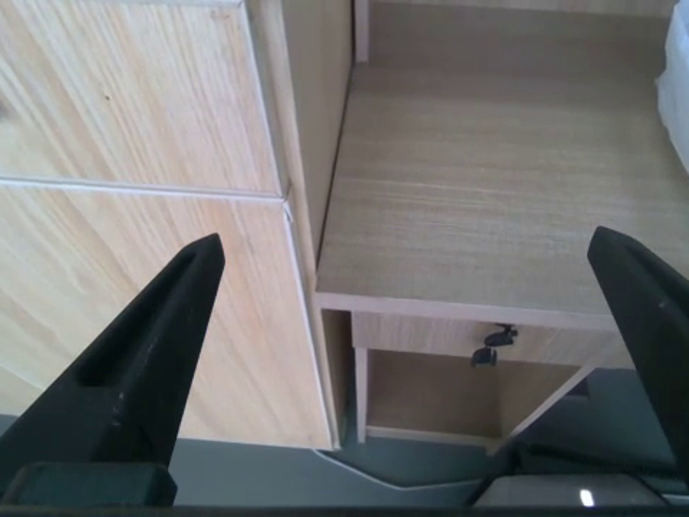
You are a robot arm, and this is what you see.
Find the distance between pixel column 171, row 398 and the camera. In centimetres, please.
Approximately 9.8 cm.
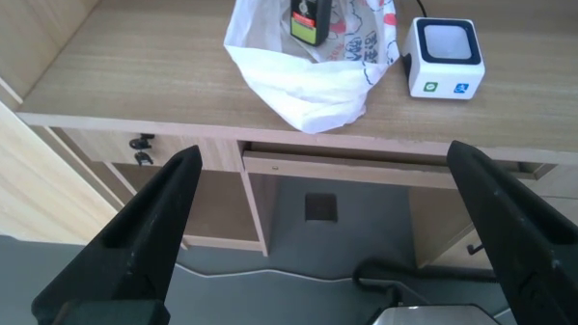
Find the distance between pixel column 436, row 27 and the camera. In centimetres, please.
Approximately 48.3 cm.
